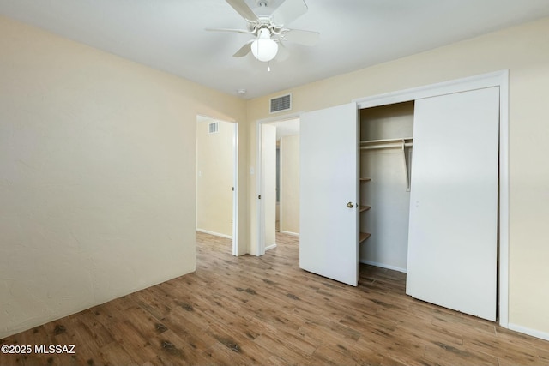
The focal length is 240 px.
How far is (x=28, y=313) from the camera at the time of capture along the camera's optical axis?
1.94 m

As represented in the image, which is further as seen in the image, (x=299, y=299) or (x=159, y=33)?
(x=299, y=299)

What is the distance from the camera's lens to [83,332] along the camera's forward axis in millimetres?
1919

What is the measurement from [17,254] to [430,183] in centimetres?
369

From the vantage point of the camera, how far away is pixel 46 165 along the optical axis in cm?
202

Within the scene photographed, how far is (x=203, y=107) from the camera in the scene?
3.21m

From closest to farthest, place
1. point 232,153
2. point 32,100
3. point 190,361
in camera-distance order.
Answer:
point 190,361 < point 32,100 < point 232,153

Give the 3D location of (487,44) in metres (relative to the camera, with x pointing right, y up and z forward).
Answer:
(1.85, 1.21, 2.05)

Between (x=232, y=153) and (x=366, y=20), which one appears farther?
(x=232, y=153)

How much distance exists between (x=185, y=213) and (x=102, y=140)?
1.22 m

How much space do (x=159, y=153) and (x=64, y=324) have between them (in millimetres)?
1782

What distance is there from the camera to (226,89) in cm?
332

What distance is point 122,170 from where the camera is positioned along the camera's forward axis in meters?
2.47

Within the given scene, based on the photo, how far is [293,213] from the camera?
5246 mm

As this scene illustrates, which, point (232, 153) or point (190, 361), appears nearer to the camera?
point (190, 361)

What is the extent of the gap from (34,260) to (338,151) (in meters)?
3.07

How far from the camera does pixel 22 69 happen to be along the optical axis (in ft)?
6.24

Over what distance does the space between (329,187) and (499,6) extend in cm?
203

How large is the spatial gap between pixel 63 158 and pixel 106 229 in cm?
76

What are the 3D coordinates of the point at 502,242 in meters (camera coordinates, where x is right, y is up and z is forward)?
(1.93, -0.50, 2.00)

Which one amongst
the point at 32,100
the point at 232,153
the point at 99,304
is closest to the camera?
the point at 32,100

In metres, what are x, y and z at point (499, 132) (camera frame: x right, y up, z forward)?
(1.93, 0.43, 2.02)

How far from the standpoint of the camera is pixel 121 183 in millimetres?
2471
